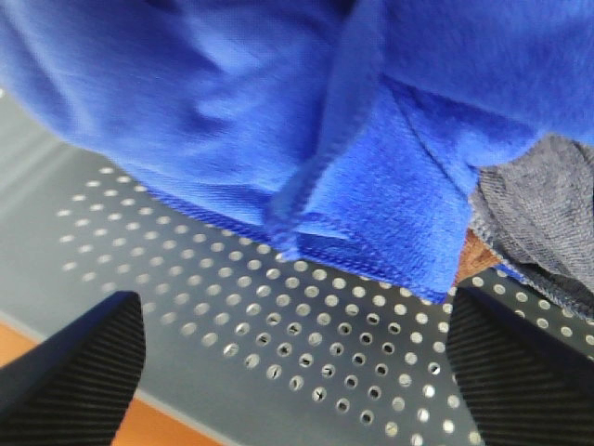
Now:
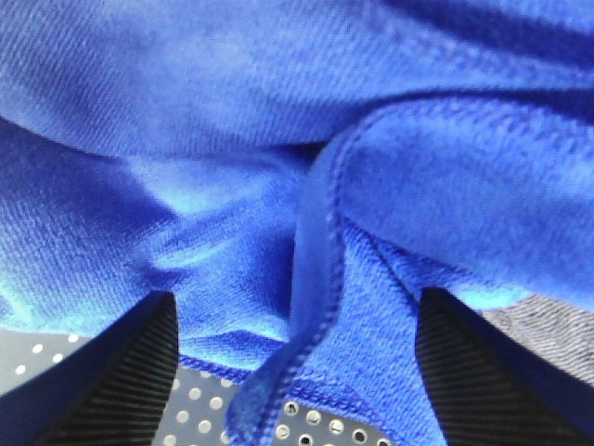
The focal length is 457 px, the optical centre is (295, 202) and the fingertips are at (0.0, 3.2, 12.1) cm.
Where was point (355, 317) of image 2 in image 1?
[371, 169]
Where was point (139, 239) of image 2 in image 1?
[189, 80]
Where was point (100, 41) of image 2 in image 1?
out of view
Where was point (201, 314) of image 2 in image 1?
[233, 164]
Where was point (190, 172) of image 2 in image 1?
[239, 21]
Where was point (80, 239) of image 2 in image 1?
[141, 65]
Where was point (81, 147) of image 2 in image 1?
out of view
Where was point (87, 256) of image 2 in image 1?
[147, 82]
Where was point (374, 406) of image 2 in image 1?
[378, 247]
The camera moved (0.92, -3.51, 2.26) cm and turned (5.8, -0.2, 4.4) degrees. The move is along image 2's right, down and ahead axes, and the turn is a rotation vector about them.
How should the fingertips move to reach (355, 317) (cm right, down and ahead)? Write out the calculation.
In image 1: (371, 169)
Lens distortion: small
Without the rotation = (371, 169) rotated by (-5.8, 0.2, -4.4) degrees = (371, 209)
Shift in y = 209 - 317 = -108 px
Pixels from centre = 209 - 202 = 7 px
Depth = (focal length * move down - pixels from centre * move ahead) / shift = (457 * (-3.51) - 7 * 2.26) / (-108) = (-1604.07 - 15.82) / (-108) = -1619.89 / (-108) = 15.0 cm
Right of the camera = (x - centre x) * depth / focal length = (355 - 295) * 15.0 / 457 = 2.0 cm
Down from the camera = (y - centre y) * depth / focal length = (317 - 202) * 15.0 / 457 = 3.8 cm
From the fingertips = (right, down, depth) - fingertips = (2.0, 3.8, 15.0) - (0.0, 3.2, 12.1) = (2.0, 0.6, 2.9) cm
Would closing now pinch that exact spot? no
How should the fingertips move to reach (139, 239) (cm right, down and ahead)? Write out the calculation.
In image 1: (189, 80)
Lens distortion: small
Without the rotation = (189, 80) rotated by (-5.8, 0.2, -4.4) degrees = (186, 137)
Shift in y = 137 - 239 = -102 px
Pixels from centre = 137 - 202 = -65 px
Depth = (focal length * move down - pixels from centre * move ahead) / shift = (457 * (-3.51) - (-65) * 2.26) / (-102) = (-1604.07 - (-146.9)) / (-102) = -1457.17 / (-102) = 14.3 cm
Right of the camera = (x - centre x) * depth / focal length = (139 - 295) * 14.3 / 457 = -4.9 cm
Down from the camera = (y - centre y) * depth / focal length = (239 - 202) * 14.3 / 457 = 1.2 cm
From the fingertips = (right, down, depth) - fingertips = (-4.9, 1.2, 14.3) - (0.0, 3.2, 12.1) = (-4.9, -2.0, 2.2) cm
Would closing now pinch that exact spot? no
